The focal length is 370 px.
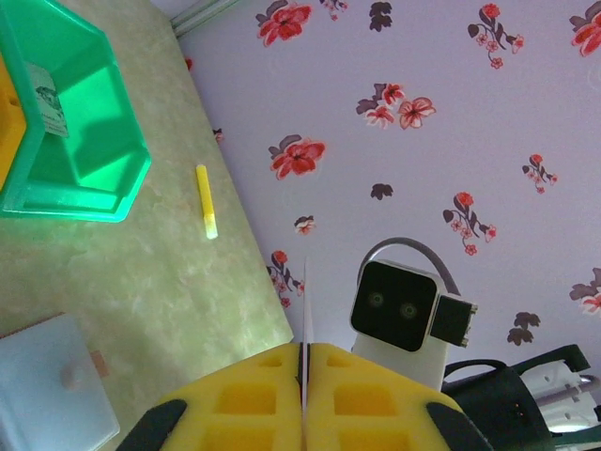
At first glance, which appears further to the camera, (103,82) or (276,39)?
(276,39)

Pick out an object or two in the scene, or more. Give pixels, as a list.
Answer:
- card (307, 301)

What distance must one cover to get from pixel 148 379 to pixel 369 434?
34.4cm

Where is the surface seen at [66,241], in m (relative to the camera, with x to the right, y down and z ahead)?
(-0.204, 0.015, 0.319)

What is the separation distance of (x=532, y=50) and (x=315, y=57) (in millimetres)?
391

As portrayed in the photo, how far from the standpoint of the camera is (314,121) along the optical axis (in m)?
0.740

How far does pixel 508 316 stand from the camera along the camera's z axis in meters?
0.669

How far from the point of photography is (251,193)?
77.3 cm

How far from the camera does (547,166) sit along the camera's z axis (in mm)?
647

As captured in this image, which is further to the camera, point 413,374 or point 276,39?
point 276,39

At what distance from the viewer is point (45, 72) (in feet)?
1.173

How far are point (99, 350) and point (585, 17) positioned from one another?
2.821 ft

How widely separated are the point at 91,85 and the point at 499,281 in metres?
0.691

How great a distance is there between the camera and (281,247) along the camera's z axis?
29.97 inches

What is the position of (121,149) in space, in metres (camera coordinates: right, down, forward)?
(-0.169, -0.071, 0.346)

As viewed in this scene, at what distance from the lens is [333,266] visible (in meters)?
0.738

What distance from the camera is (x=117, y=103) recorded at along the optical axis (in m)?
0.350
